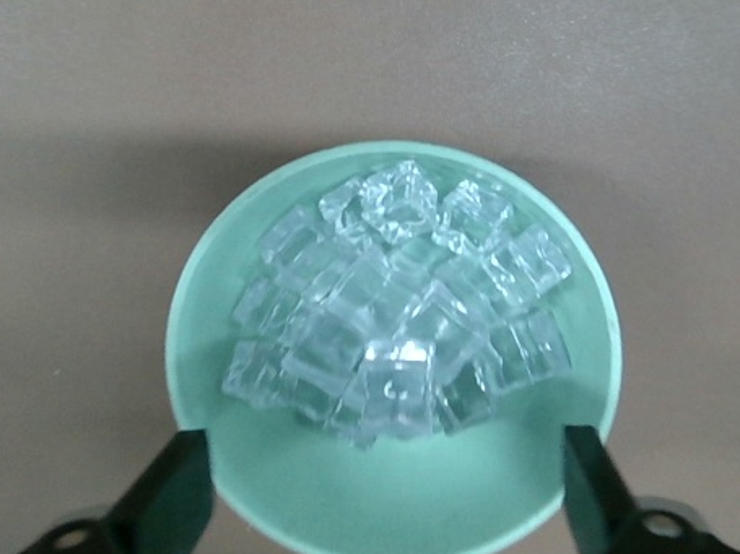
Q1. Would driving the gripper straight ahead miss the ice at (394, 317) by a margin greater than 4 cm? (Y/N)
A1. N

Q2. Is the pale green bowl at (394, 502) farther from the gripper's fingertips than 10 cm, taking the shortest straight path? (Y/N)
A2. N

